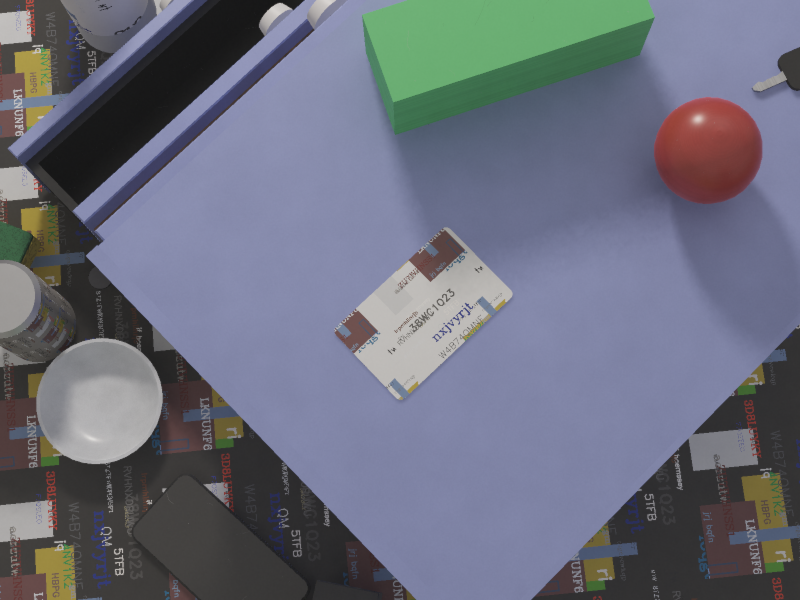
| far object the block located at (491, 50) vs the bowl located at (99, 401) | The bowl. |
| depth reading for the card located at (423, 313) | 727 mm. |
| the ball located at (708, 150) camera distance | 688 mm. |
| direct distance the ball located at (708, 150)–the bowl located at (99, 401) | 678 mm. |
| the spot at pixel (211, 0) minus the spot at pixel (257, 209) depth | 431 mm. |
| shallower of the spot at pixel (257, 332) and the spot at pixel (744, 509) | The spot at pixel (257, 332). |
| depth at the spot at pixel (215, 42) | 1231 mm. |
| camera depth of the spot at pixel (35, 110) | 1253 mm. |
